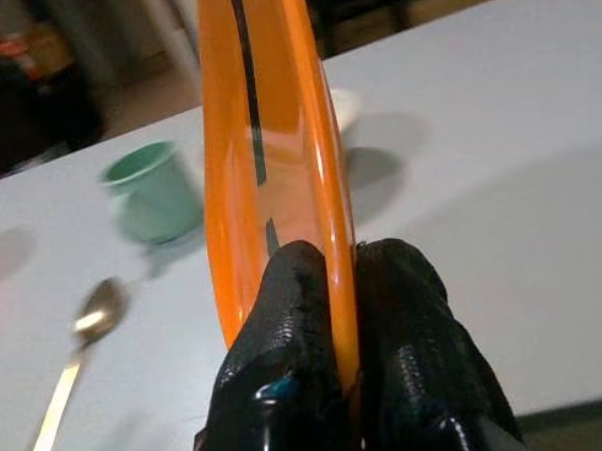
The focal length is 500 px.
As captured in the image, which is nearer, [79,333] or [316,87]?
[316,87]

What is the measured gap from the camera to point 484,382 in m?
0.06

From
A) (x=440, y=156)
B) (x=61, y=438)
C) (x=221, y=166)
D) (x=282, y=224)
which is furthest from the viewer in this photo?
(x=440, y=156)

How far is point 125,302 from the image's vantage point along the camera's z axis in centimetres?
42.4

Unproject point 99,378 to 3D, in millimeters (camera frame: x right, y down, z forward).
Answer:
(-144, 109, 359)

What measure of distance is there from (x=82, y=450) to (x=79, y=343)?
111 mm

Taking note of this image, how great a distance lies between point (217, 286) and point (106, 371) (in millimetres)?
181

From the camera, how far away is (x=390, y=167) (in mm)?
447

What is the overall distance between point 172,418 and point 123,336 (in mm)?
108

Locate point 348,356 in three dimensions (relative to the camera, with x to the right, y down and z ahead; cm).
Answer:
(0.6, 1.8, 6.8)

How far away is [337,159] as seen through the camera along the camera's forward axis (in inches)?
2.99

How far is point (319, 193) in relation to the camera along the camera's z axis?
2.94 inches

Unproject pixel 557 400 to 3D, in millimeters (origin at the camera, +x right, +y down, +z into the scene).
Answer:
(119, 81, 231)

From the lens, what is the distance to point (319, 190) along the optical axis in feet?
0.24

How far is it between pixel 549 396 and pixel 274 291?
8.31 inches

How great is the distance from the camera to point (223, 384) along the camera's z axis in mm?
64

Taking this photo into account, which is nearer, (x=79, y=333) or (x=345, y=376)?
(x=345, y=376)

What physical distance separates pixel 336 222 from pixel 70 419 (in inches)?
13.14

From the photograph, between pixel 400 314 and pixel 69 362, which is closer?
pixel 400 314

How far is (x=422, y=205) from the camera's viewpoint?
15.23 inches

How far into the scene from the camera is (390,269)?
0.08 metres

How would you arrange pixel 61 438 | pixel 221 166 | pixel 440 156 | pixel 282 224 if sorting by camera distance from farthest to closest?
pixel 440 156
pixel 61 438
pixel 221 166
pixel 282 224

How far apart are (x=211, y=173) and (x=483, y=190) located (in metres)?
0.23
